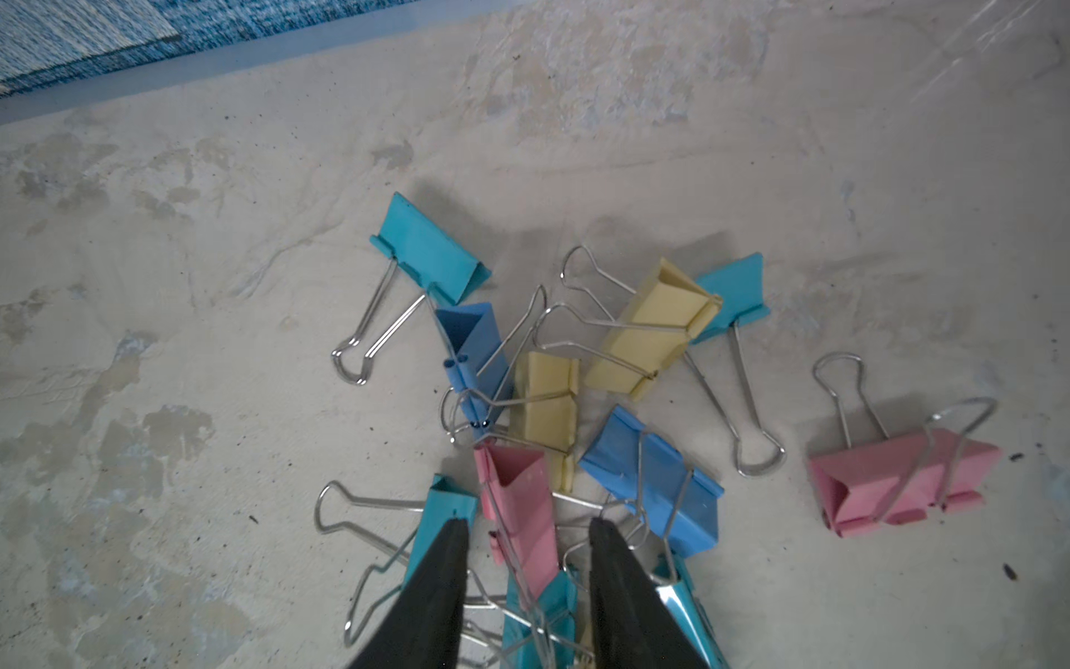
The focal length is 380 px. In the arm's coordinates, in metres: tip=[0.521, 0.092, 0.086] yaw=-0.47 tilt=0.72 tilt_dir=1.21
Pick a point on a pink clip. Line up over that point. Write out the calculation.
Pink clip: pixel (518, 503)
Going straight down, the gripper lands at: (540, 517)
Offset right in the picture ~ -0.007 m
Offset up in the picture ~ 0.004 m
Picture right, in the arm's axes = (cos(yaw), sin(yaw)) = (cos(-0.47), sin(-0.47)) = (0.892, -0.453)
Picture up, in the arm's axes = (-sin(yaw), cos(yaw)) = (0.453, 0.892)
Move = offset right * picture right + offset up * picture up = -0.007 * (0.892, -0.453) + 0.004 * (0.453, 0.892) = (-0.004, 0.007) m
New position = tip + move = (0.521, 0.092) + (-0.004, 0.007) = (0.517, 0.099) m
Length of the move = sqrt((-0.004)**2 + 0.007**2) = 0.008 m
Already lined up (within 0.02 m)? 0.008 < 0.02, so yes
